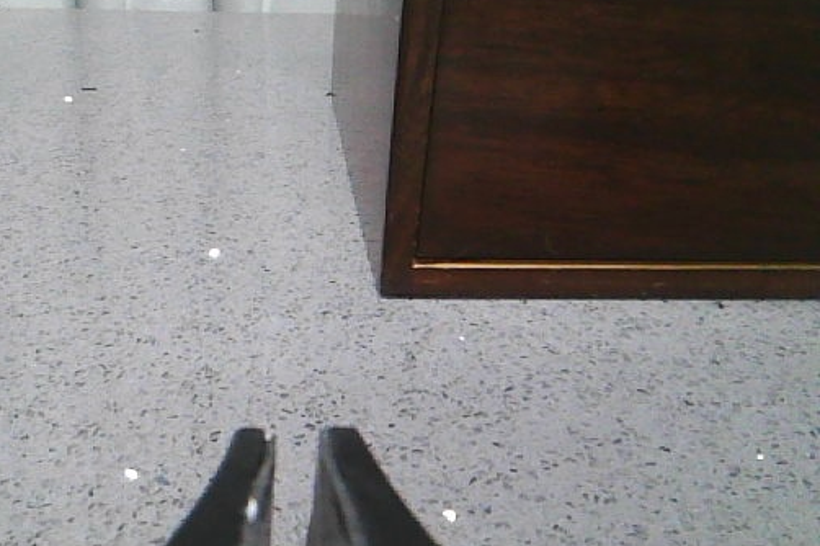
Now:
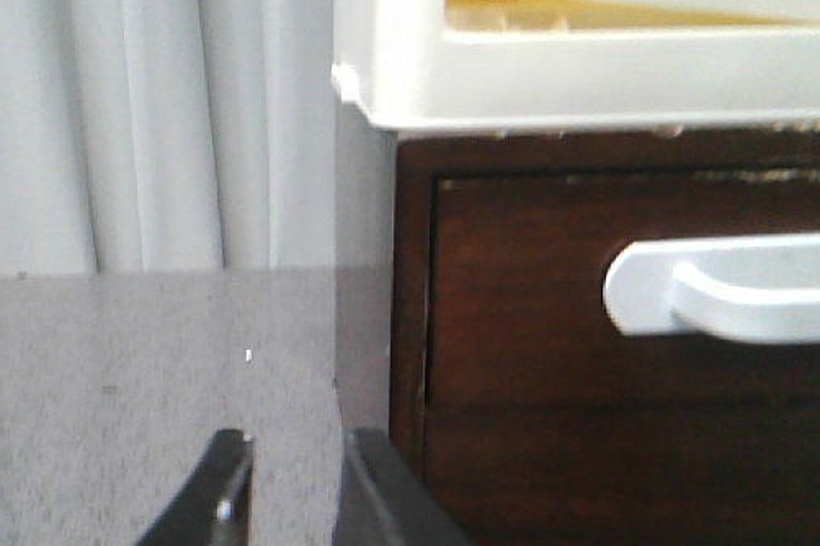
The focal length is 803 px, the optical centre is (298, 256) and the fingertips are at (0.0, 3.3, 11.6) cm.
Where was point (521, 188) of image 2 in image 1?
out of view
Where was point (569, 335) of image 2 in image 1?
out of view
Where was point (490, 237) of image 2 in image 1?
out of view
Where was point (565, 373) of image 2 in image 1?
out of view
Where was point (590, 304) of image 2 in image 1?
out of view
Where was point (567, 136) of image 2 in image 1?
out of view
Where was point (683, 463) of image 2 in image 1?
[731, 48]
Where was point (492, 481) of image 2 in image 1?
[514, 62]
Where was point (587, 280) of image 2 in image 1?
out of view
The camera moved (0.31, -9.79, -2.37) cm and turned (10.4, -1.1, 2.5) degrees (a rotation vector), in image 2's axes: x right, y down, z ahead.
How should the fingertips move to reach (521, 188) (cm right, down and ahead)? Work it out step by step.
Match in image 1: out of view, so can't triangulate
Depth by eye ≈ 25.7 cm
Right of the camera = (x − centre x) × depth / focal length = (521 − 298) × 25.7 / 803 = 7.1 cm
Down from the camera = (y − centre y) × depth / focal length = (188 − 256) × 25.7 / 803 = -2.2 cm
Offset = (right, down, depth) − fingertips = (7.1, -2.2, 25.7) − (0.0, 3.3, 11.6) = (7.1, -5.5, 14.1) cm
Between the fingers? no
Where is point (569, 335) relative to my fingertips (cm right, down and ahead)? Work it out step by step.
Match in image 1: out of view, so can't triangulate
Depth by eye ≈ 27.2 cm
Right of the camera = (x − centre x) × depth / focal length = (569 − 298) × 27.2 / 803 = 9.2 cm
Down from the camera = (y − centre y) × depth / focal length = (335 − 256) × 27.2 / 803 = 2.7 cm
Offset = (right, down, depth) − fingertips = (9.2, 2.7, 27.2) − (0.0, 3.3, 11.6) = (9.2, -0.6, 15.6) cm
Between the fingers? no
